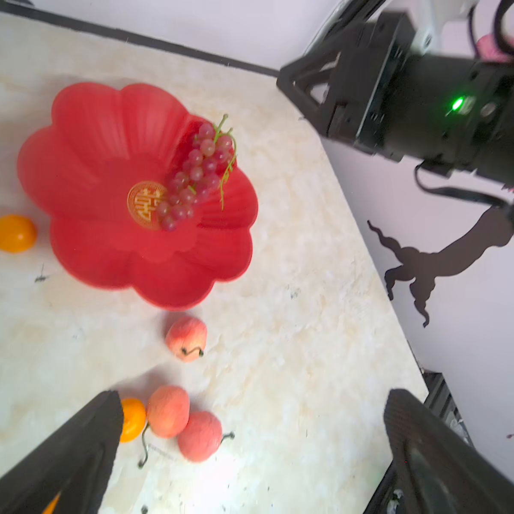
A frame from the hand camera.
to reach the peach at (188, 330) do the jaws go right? No.
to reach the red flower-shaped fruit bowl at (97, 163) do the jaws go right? No.
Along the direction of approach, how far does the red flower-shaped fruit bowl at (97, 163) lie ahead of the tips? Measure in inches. Around 10.6 in.
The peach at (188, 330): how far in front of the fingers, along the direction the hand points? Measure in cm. Around 16.8 cm.
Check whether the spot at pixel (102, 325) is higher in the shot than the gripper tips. Yes.
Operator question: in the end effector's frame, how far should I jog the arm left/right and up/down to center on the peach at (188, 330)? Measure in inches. Left 2.4 in and down 4.7 in.
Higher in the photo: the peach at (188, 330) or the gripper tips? The peach at (188, 330).
